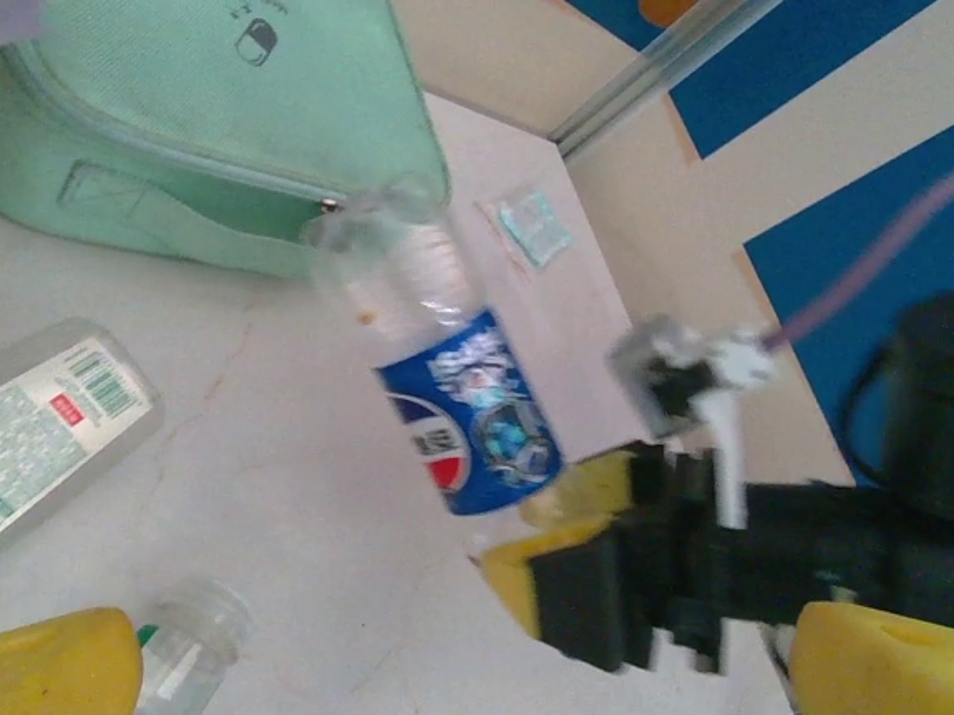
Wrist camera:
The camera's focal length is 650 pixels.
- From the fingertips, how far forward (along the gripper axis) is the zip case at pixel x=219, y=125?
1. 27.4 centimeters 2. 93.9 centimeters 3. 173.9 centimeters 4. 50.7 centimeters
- 1.
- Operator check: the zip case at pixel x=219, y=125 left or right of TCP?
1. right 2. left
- 2.
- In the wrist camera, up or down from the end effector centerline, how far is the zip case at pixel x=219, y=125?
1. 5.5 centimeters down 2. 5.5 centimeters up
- 2.
